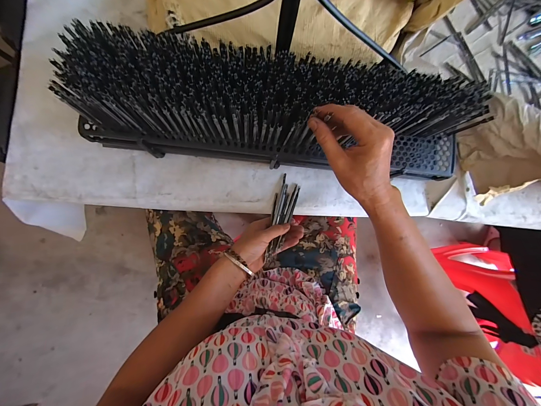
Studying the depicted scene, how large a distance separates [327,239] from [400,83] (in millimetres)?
323

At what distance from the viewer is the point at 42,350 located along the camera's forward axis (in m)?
0.887

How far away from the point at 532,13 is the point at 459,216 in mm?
516

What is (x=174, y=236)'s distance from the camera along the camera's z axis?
1.575 feet

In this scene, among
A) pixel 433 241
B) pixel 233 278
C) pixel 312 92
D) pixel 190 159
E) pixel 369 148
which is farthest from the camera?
pixel 433 241

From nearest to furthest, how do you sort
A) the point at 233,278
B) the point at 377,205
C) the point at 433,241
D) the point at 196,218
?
the point at 377,205, the point at 233,278, the point at 196,218, the point at 433,241

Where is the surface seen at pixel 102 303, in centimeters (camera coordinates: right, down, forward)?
(-69.2, 41.4, 95.2)

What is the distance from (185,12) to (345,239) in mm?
521

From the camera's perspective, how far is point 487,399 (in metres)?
0.207

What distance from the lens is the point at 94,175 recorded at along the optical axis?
42.1 cm

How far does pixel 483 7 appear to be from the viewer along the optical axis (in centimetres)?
53.0

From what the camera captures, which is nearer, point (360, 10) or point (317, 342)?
point (317, 342)

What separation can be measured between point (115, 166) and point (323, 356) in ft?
1.480

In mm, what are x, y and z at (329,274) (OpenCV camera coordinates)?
(124, 151, 486)

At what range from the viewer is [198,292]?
1.092ft

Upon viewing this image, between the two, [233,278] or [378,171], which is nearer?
[378,171]

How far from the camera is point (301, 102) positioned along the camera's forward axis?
299 mm

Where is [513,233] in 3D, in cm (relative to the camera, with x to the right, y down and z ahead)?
(67.4, 8.5, 63.9)

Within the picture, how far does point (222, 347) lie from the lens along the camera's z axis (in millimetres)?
246

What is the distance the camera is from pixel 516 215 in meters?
0.487

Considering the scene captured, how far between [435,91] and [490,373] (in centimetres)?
33.4

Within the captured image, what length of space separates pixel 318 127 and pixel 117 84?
0.838 feet

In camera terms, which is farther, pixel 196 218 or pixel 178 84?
pixel 196 218
